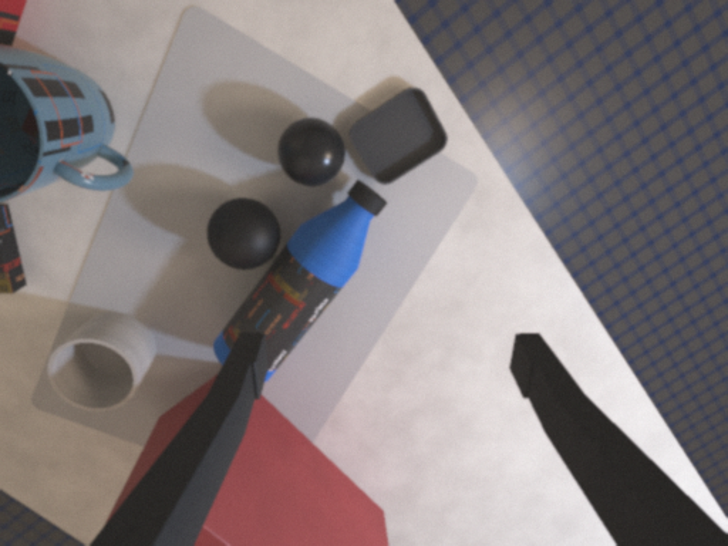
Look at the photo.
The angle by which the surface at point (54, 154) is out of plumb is 0 degrees.
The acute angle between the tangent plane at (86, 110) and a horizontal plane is 87 degrees.
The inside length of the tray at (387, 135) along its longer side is 64 mm.
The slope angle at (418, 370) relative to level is 0 degrees.
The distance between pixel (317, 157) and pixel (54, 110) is 158 mm.
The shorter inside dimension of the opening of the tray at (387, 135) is 52 mm.
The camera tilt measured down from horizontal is 68 degrees.
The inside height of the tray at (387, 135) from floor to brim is 8 mm.
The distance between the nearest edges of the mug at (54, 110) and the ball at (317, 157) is 102 mm.
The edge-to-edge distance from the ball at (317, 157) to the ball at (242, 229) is 29 mm.
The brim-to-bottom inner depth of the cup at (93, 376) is 46 mm.
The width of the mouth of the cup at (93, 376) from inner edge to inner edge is 62 mm.
